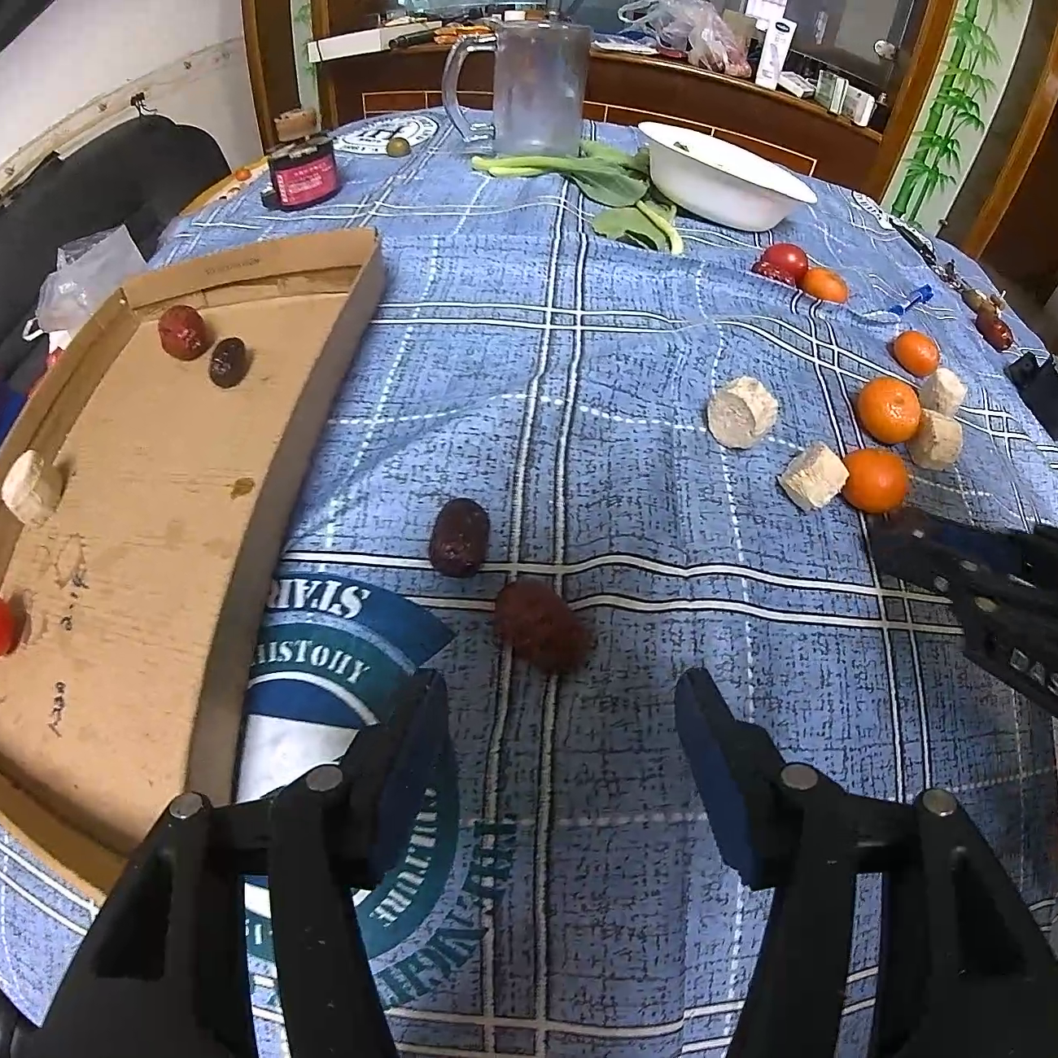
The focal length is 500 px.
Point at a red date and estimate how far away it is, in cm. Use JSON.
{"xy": [541, 622], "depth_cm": 14.4}
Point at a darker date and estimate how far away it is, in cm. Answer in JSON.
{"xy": [457, 536], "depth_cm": 15.8}
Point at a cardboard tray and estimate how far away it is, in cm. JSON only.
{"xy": [142, 487], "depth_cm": 16.6}
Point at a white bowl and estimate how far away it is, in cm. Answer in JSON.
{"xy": [728, 175], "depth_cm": 25.6}
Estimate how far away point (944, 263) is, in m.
0.396
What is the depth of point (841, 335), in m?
0.254
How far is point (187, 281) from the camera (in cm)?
20.9
